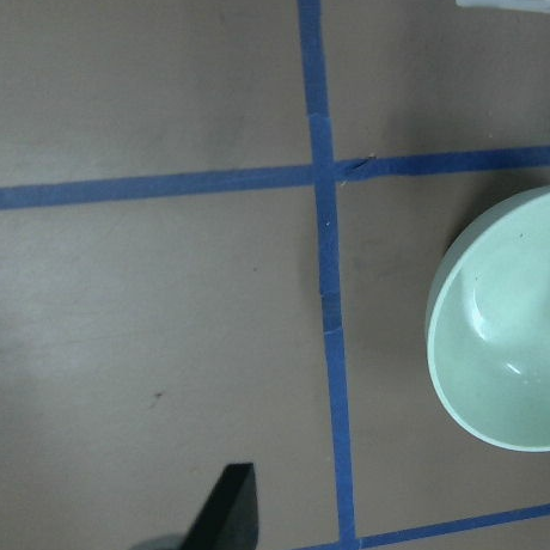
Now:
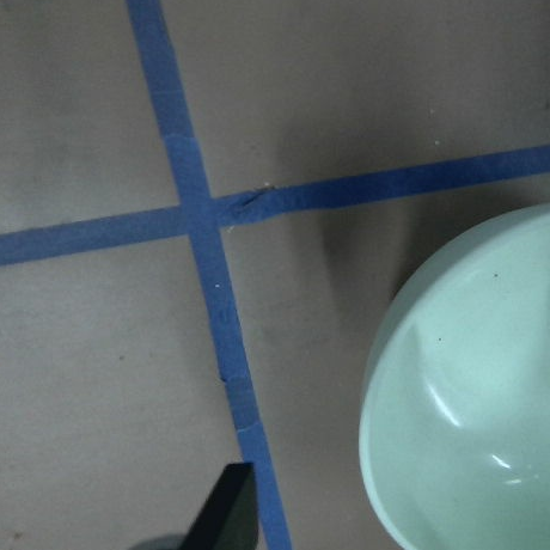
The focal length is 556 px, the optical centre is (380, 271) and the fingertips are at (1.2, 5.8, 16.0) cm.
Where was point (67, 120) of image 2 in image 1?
[248, 99]
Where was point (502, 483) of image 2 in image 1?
[513, 383]
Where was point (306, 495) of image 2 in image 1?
[366, 388]
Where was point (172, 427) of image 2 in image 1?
[281, 325]
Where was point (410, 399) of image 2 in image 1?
[453, 319]
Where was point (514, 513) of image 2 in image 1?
[521, 403]
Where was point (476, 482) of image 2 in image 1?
[495, 380]
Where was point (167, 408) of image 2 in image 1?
[280, 310]
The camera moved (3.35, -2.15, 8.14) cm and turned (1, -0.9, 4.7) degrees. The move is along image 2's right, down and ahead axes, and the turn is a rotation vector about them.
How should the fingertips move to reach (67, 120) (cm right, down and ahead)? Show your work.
Match in image 1: (248, 99)
Lens distortion: small
Corrected for the turn = (248, 99) rotated by (-1, 0.9, -4.7) degrees = (245, 121)
Shift in x = 245 - 67 = 178 px
Pixels from centre = 245 - 380 = -135 px
Depth = (focal length × move right - pixels from centre × move ahead) / shift = (556 × 3.35 - (-135) × 8.14) / 178 = (1862.6 - (-1098.9)) / 178 = 2961.5 / 178 = 16.6 cm
Right of the camera = (x - centre x) × depth / focal length = (67 - 380) × 16.6 / 556 = -9.3 cm
Down from the camera = (y - centre y) × depth / focal length = (120 - 271) × 16.6 / 556 = -4.5 cm
From the fingertips = (right, down, depth) - fingertips = (-9.3, -4.5, 16.6) - (1.2, 5.8, 16.0) = (-10.5, -10.3, 0.6) cm
Between the fingers? no
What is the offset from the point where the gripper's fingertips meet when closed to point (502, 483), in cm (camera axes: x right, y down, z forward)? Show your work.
Match in image 1: (513, 383)
Lens distortion: small
Corrected for the turn = (513, 383) rotated by (-1, 0.9, -4.7) degrees = (532, 382)
Shift in y = 382 - 483 = -101 px
Pixels from centre = 382 - 271 = 111 px
Depth = (focal length × move down - pixels from centre × move ahead) / shift = (556 × (-2.15) - 111 × 8.14) / (-101) = (-1195.4 - 903.54) / (-101) = -2098.94 / (-101) = 20.8 cm
Right of the camera = (x - centre x) × depth / focal length = (502 - 380) × 20.8 / 556 = 4.6 cm
Down from the camera = (y - centre y) × depth / focal length = (483 - 271) × 20.8 / 556 = 7.9 cm
From the fingertips = (right, down, depth) - fingertips = (4.6, 7.9, 20.8) - (1.2, 5.8, 16.0) = (3.4, 2.1, 4.8) cm
Between the fingers? no
